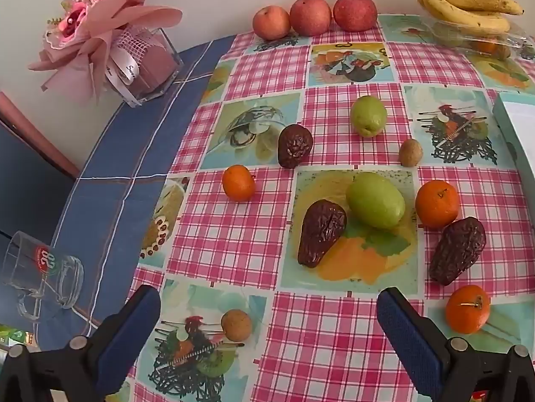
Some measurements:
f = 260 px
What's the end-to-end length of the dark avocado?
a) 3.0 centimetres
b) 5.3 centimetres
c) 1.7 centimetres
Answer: b) 5.3 centimetres
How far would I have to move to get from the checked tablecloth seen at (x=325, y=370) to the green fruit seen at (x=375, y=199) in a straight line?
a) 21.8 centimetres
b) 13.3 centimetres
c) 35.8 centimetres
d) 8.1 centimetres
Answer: b) 13.3 centimetres
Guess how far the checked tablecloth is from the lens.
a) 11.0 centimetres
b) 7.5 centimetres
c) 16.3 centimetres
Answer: c) 16.3 centimetres
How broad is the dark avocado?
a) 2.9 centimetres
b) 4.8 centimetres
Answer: a) 2.9 centimetres
